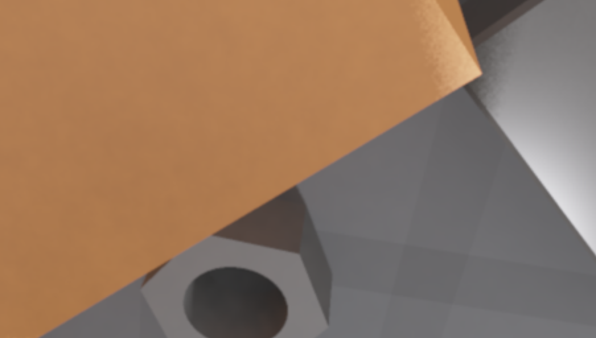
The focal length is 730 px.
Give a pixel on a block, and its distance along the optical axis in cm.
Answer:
[74, 99], 7.1 cm

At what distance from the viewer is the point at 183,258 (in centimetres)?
13.7

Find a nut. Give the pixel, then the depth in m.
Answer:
[242, 316], 0.155 m

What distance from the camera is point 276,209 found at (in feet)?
0.476

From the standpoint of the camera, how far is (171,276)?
13.9cm

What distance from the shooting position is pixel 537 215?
145mm
